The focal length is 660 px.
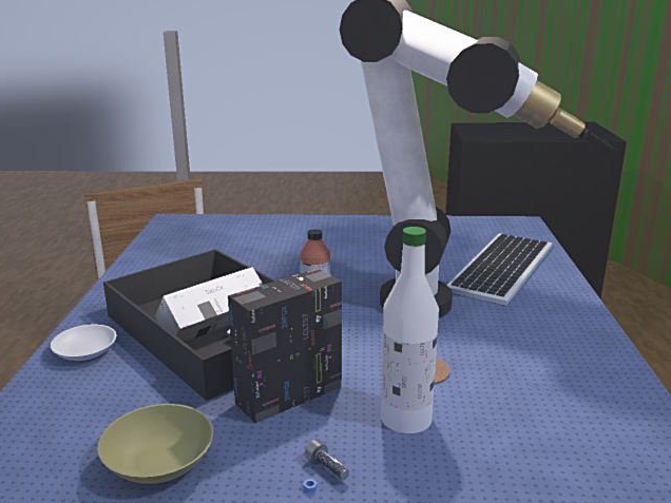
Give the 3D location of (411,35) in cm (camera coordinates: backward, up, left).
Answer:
(-110.7, 35.8, -12.6)

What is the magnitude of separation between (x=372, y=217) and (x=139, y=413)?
1.03 m

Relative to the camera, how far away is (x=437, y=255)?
1.24m

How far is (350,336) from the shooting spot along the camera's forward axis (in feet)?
4.05

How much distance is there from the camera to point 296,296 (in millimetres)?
964

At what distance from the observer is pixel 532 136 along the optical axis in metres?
2.33

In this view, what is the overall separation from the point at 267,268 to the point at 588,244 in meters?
1.36

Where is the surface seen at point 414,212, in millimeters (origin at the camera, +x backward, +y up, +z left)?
(-1239, 72, -145)

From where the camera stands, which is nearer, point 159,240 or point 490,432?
point 490,432

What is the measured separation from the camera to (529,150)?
2275mm

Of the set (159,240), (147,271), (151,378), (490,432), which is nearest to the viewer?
(490,432)

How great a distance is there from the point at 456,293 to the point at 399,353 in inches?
19.63

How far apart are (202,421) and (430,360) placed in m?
0.34

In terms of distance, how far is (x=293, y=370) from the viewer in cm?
100.5

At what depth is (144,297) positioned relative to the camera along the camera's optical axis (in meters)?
1.34

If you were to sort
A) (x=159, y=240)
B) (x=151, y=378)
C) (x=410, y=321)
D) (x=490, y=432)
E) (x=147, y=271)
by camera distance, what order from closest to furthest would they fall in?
(x=410, y=321)
(x=490, y=432)
(x=151, y=378)
(x=147, y=271)
(x=159, y=240)

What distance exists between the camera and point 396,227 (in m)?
1.24

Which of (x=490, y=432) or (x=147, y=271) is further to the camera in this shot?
(x=147, y=271)

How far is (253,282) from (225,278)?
56 millimetres

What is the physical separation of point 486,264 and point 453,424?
0.58 m

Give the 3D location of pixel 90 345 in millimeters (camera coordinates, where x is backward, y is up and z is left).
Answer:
(-1192, -173, 450)

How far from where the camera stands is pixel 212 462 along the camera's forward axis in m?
0.91

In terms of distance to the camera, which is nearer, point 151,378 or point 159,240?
point 151,378
